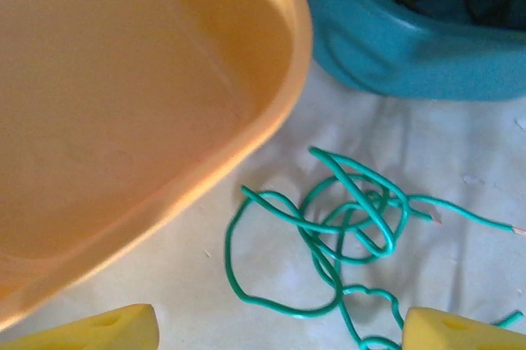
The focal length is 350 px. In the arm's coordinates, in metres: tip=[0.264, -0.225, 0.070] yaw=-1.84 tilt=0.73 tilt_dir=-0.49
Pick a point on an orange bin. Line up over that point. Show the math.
Orange bin: at (134, 115)
Where the gripper would land: (253, 311)
Error right in the image: about -0.056 m
Error up in the image: about 0.084 m
Image right, in the arm's axes = (cos(yaw), sin(yaw)) = (cos(-1.84), sin(-1.84)) = (-0.266, -0.964)
Image up, in the arm's axes = (-sin(yaw), cos(yaw)) = (0.964, -0.266)
Move = error right * image right + error up * image up = -0.056 * (-0.266, -0.964) + 0.084 * (0.964, -0.266) = (0.096, 0.032) m
Goal = tip + move = (0.264, -0.225) + (0.096, 0.032) = (0.360, -0.193) m
Distance to move = sqrt(0.096^2 + 0.032^2) = 0.101 m
Lined up to begin with (within 0.02 m)? 0.101 >= 0.02, so no
